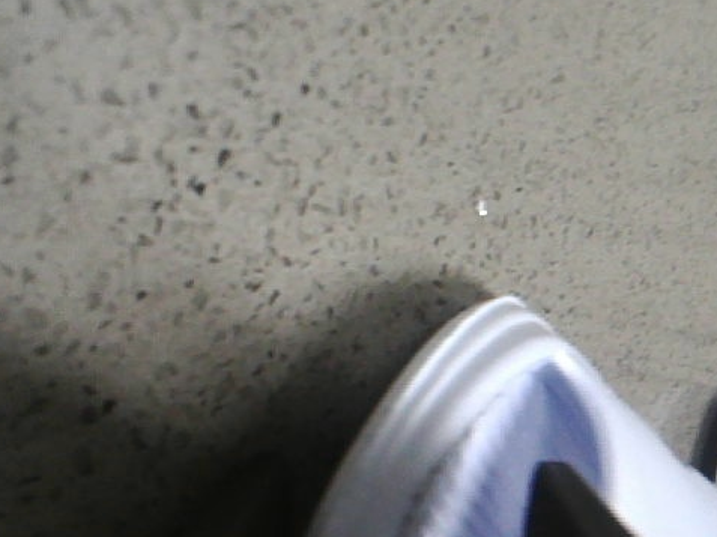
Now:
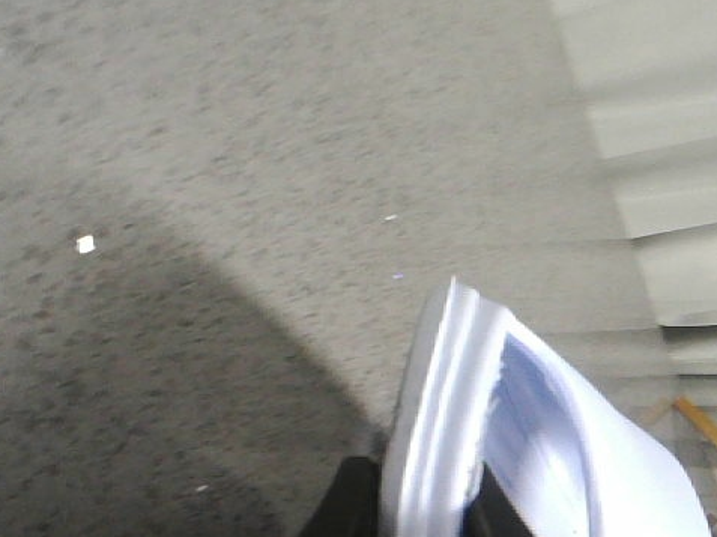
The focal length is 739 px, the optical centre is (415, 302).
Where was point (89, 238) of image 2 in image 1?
[489, 196]
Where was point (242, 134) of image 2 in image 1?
[628, 90]
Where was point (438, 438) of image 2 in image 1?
moved
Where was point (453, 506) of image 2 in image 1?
moved
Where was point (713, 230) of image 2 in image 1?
out of view
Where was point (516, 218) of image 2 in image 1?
out of view
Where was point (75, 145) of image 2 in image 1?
[498, 83]
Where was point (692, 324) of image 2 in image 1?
out of view
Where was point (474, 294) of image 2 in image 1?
moved
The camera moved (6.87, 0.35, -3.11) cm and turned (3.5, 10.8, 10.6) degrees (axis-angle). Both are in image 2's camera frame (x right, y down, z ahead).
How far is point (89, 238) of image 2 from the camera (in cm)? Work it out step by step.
Same point in image 1: (489, 196)
Lens distortion: small
Corrected for the turn = (489, 196) rotated by (-3.5, -10.8, -10.6) degrees = (333, 243)
Parallax in x = 333 − 89 = 244 px
Pixels from centre = 333 − 415 = -82 px
Depth = (focal length × move right − pixels from centre × move ahead) / parallax = (739 × 6.87 − (-82) × (-3.11)) / 244 = (5076.93 − 255.02) / 244 = 4821.91 / 244 = 19.8 cm
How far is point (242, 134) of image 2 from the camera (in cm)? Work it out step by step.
Same point in image 1: (628, 90)
Lens distortion: small
Corrected for the turn = (628, 90) rotated by (-3.5, -10.8, -10.6) degrees = (446, 122)
Parallax in x = 446 − 242 = 204 px
Pixels from centre = 446 − 415 = 31 px
Depth = (focal length × move right − pixels from centre × move ahead) / parallax = (739 × 6.87 − 31 × (-3.11)) / 204 = (5076.93 − (-96.41)) / 204 = 5173.34 / 204 = 25.4 cm
